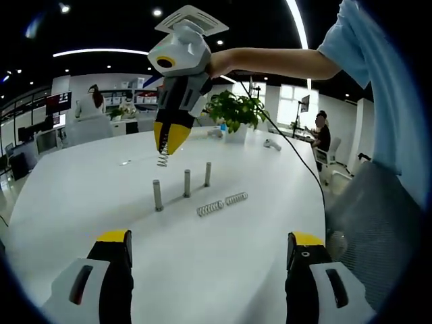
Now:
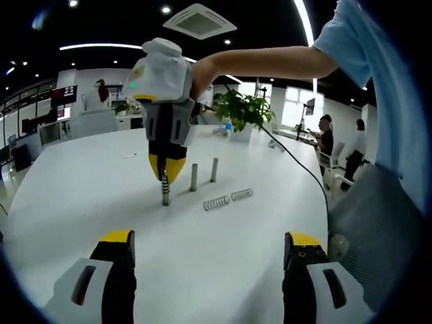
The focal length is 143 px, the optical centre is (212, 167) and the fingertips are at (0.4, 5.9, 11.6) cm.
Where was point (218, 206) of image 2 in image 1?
[212, 211]
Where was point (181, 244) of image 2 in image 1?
[176, 249]
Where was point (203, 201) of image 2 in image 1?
[197, 207]
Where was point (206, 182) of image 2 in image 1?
[200, 187]
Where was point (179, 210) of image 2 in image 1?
[174, 216]
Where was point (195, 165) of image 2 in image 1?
[187, 171]
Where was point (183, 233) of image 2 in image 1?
[178, 239]
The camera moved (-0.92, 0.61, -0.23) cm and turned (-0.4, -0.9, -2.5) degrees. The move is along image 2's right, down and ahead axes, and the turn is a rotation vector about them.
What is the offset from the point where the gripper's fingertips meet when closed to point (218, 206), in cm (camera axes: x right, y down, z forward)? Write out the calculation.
Match in image 1: (212, 211)
Lens distortion: small
With the camera's turn undone = (212, 211) rotated by (0.4, 0.9, 2.5) degrees = (212, 210)
Disparity in x = 212 - 218 = -6 px, too small to triangulate
Estimated depth ~ 25.8 cm
Right of the camera ~ 1.1 cm
Down from the camera ~ 7.2 cm
Offset = (right, down, depth) - fingertips = (1.1, 7.2, 25.8) - (0.4, 5.9, 11.6) = (0.7, 1.3, 14.2) cm
Is that point where the fingertips would close? no
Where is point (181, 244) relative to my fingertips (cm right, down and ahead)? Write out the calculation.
Match in image 1: (176, 249)
Lens distortion: too large to triangulate
Estimated depth ~ 17.0 cm
Right of the camera ~ -4.2 cm
Down from the camera ~ 10.3 cm
Offset = (right, down, depth) - fingertips = (-4.2, 10.3, 17.0) - (0.4, 5.9, 11.6) = (-4.6, 4.4, 5.4) cm
Is that point where the fingertips would close? no
